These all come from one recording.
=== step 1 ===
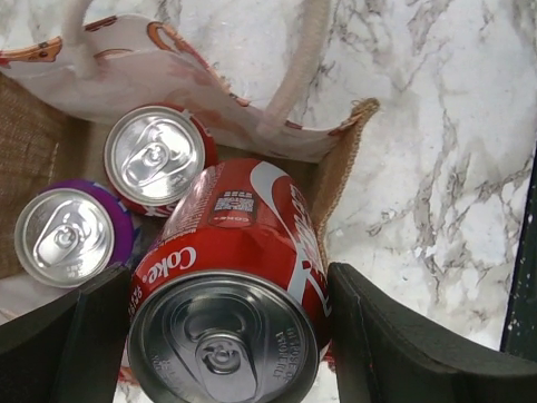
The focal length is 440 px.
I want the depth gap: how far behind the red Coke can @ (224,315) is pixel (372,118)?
That's about 9.7 inches.

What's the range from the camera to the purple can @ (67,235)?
9.1 inches, roughly.

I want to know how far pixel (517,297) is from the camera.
Pixel (517,297) sits about 14.5 inches away.

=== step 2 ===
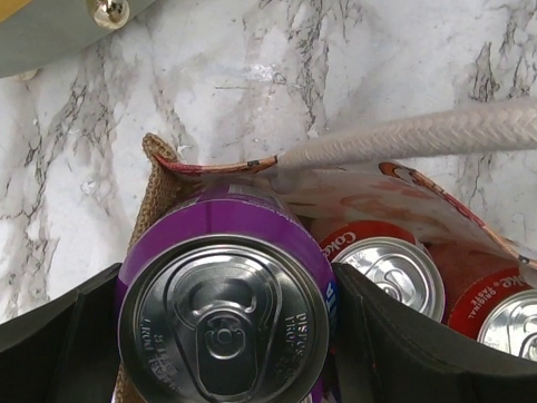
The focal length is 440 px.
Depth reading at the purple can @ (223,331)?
The depth is 4.2 inches.

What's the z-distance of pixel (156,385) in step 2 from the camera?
Its depth is about 4.4 inches.

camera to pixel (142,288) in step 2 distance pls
It's about 4.3 inches away.

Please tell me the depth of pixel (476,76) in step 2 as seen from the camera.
About 11.8 inches.

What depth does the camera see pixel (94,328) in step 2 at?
Close to 4.1 inches.

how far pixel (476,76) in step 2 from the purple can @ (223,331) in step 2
Straight line: 10.6 inches.

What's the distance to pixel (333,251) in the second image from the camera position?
Roughly 7.4 inches.

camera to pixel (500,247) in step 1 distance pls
Roughly 14.5 inches.

